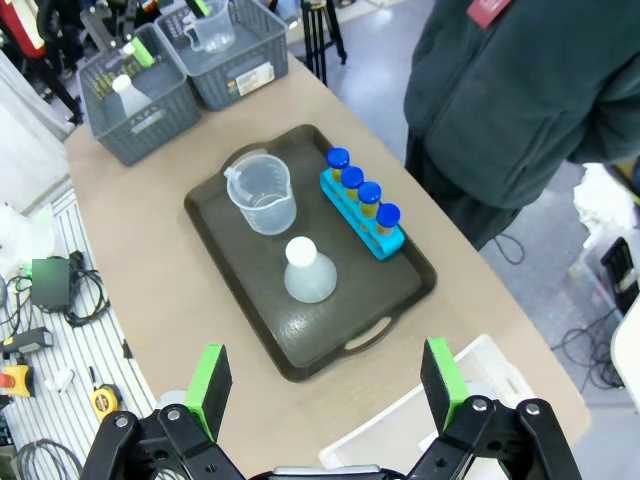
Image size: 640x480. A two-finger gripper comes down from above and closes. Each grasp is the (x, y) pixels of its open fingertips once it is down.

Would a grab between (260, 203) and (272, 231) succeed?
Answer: Yes

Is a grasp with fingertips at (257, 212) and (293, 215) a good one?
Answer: No

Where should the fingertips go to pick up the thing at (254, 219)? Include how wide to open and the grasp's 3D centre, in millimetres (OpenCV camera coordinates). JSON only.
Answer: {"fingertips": [[242, 221], [297, 198]], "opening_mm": 90, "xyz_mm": [-76, -53, 539]}

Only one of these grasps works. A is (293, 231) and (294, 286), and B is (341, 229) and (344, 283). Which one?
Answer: A

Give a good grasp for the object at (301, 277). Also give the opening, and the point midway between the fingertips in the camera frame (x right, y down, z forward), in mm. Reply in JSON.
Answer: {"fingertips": [[280, 271], [329, 251]], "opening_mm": 70, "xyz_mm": [-21, 20, 479]}

